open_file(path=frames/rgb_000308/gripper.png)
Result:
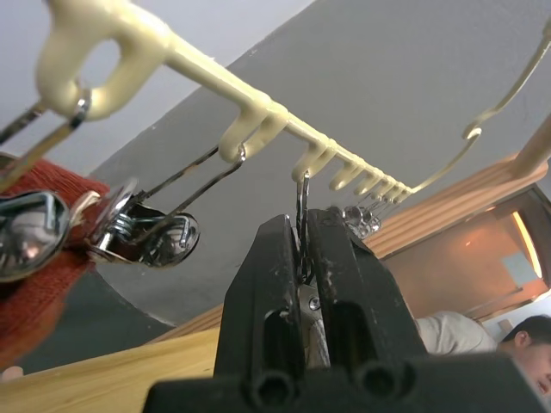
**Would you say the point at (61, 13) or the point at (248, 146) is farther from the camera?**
point at (248, 146)

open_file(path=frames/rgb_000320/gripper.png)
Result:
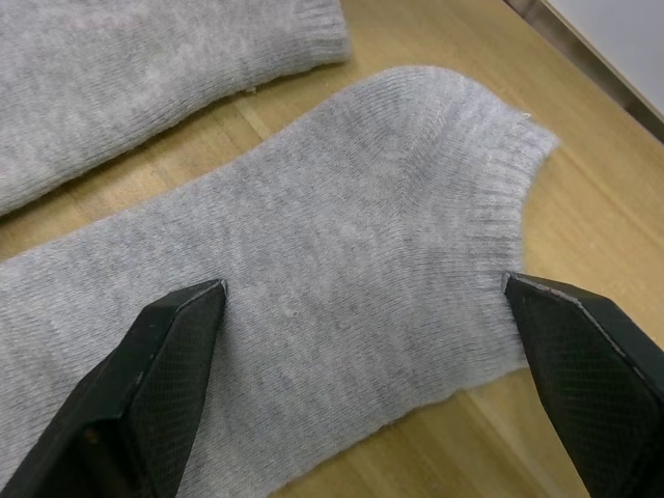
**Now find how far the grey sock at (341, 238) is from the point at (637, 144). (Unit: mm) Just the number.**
106

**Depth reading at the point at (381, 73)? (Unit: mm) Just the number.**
116

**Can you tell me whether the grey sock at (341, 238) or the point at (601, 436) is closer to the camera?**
point at (601, 436)

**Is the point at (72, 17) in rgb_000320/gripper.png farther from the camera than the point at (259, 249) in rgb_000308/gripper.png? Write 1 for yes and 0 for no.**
1

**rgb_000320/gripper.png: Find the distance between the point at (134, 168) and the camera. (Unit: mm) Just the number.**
117

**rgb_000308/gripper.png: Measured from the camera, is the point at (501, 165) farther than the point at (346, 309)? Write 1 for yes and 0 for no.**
1

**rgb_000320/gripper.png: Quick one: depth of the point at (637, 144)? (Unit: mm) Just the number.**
130

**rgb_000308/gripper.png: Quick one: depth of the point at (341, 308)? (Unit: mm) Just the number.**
64

